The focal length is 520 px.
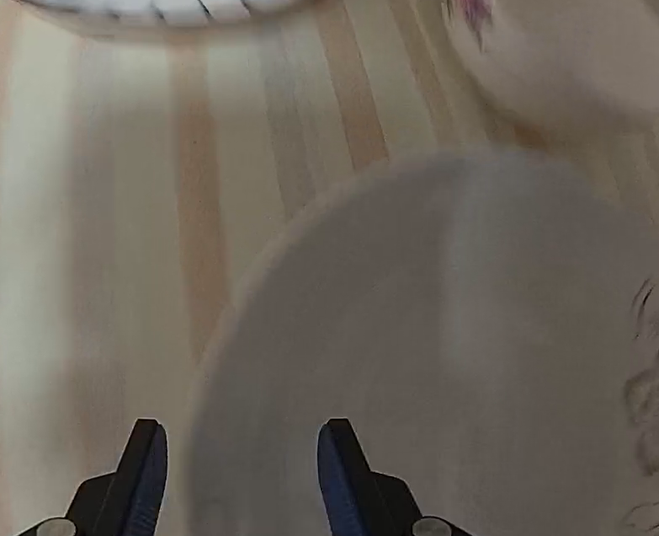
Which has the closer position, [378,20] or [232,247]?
[232,247]

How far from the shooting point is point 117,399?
12.8 centimetres

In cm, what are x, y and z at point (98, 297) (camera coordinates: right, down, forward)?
(-6.4, 0.8, 13.4)

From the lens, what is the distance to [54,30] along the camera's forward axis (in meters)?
0.16

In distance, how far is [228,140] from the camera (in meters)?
0.16

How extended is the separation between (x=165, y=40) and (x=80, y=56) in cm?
3.1

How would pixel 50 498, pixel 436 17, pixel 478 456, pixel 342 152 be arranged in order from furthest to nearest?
pixel 436 17, pixel 342 152, pixel 478 456, pixel 50 498

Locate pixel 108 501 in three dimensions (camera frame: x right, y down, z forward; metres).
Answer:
(-0.036, 0.040, 0.075)

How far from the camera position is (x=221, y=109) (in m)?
0.16

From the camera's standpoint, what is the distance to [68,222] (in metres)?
0.14

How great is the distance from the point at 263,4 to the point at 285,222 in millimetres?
92

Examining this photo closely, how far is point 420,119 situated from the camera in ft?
0.59

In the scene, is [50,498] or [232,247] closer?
[50,498]

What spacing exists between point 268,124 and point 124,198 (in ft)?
0.17

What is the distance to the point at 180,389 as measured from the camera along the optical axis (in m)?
0.13

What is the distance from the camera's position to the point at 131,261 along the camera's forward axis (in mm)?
140
